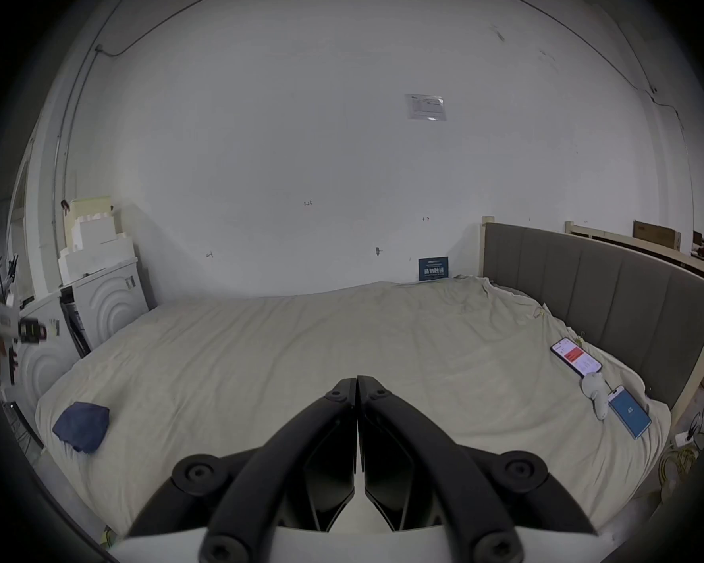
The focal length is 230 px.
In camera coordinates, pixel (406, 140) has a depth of 100 cm.
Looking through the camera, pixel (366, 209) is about 111 cm away.
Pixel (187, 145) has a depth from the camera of 97 cm.
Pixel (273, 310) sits 97 cm from the camera.
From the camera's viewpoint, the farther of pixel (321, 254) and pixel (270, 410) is pixel (321, 254).
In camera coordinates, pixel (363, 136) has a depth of 100 cm.
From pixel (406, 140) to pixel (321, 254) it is 76 cm.
